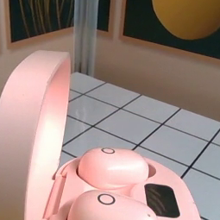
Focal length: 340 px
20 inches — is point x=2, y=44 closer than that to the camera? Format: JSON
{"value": false}
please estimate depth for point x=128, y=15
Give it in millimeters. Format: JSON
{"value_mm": 821}
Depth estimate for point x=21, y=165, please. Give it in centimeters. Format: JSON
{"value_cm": 6.2}
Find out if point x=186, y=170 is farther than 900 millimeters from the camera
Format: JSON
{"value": false}
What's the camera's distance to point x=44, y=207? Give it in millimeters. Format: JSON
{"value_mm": 83}
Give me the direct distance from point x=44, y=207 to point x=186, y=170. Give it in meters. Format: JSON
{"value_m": 0.499}
